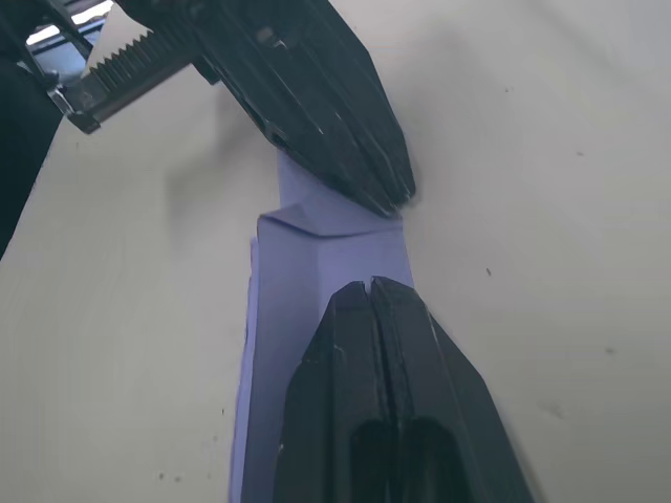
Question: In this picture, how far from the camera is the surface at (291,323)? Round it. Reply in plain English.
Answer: The estimated depth of the surface at (291,323) from the camera is 10 cm.

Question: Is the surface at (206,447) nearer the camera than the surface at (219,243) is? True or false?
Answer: True

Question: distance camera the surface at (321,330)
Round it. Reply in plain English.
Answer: The distance from the camera to the surface at (321,330) is 8 cm.

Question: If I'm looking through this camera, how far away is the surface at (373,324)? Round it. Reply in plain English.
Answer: The surface at (373,324) lies at roughly 7 cm from the camera.

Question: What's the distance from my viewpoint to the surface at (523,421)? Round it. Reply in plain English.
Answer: From the look of it, the surface at (523,421) is 8 cm from the camera.

